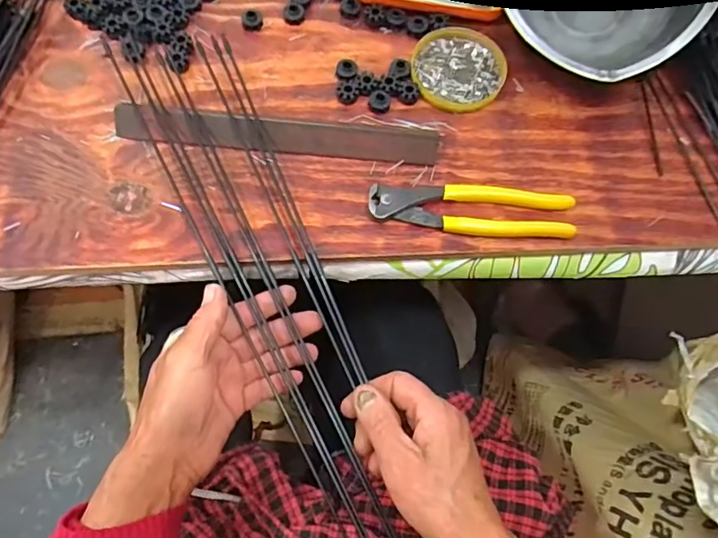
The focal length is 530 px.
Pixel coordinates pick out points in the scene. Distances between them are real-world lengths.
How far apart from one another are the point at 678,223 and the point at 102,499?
47.2 centimetres

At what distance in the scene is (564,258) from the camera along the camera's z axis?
45.5cm

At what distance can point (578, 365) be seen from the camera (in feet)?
3.514

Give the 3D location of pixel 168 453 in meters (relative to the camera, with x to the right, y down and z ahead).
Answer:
(-0.117, 0.114, 0.327)

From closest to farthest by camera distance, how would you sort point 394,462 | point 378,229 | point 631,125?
1. point 394,462
2. point 378,229
3. point 631,125

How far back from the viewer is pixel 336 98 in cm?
47.4

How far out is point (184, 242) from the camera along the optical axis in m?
0.424

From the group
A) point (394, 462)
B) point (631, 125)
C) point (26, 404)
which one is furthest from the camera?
point (26, 404)

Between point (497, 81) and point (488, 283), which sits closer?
point (497, 81)

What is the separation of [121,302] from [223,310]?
2.967 feet

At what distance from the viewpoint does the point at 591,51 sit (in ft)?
1.642

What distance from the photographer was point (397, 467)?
329 millimetres

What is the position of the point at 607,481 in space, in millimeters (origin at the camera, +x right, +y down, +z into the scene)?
(313, 269, 672)

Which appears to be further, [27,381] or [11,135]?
[27,381]

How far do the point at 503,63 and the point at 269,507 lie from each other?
0.447 m

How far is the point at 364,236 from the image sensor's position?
0.426 meters

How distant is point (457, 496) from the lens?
320mm

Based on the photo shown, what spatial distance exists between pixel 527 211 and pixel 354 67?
19.7 cm

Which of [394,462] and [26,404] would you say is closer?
[394,462]

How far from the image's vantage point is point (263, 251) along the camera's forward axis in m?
0.416

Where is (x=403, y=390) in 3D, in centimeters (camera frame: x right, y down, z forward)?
(3.1, 8.4, 36.6)

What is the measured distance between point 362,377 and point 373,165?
181mm

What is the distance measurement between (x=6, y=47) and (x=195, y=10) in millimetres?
167
